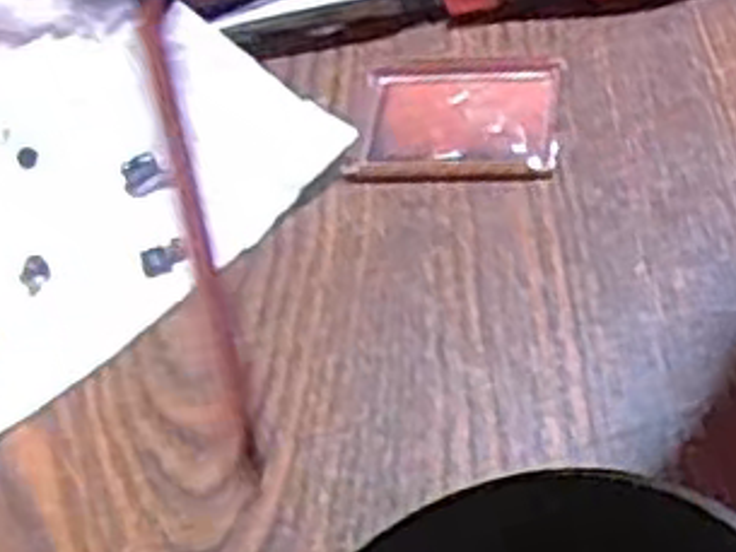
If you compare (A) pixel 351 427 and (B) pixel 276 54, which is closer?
(A) pixel 351 427

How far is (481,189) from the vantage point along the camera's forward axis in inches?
12.46

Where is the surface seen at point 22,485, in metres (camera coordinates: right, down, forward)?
(-0.069, 0.042, 0.291)

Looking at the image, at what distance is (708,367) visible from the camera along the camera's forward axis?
0.890ft

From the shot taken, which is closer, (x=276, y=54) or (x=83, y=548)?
(x=83, y=548)

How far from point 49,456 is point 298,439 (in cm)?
5.2

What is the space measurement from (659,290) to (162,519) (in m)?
0.111

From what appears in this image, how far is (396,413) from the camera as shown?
0.930ft

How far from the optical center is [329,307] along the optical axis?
0.306 m

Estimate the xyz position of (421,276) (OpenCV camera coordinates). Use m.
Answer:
(0.012, 0.000, 0.305)

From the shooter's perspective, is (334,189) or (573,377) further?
(334,189)

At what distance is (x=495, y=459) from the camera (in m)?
0.272

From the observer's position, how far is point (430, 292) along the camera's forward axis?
30.2 centimetres

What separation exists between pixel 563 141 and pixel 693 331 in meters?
0.064

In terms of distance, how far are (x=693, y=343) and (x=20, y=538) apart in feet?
0.458

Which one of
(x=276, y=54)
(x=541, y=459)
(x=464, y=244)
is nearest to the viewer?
(x=541, y=459)

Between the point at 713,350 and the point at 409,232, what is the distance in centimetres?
7.7

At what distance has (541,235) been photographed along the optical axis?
304 millimetres

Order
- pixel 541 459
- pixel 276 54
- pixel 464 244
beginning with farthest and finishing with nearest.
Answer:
pixel 276 54 > pixel 464 244 > pixel 541 459

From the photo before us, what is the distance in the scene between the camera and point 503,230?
0.308m

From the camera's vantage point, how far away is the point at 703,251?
292 mm

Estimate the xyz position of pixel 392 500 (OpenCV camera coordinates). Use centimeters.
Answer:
(0.5, 4.4, 27.1)
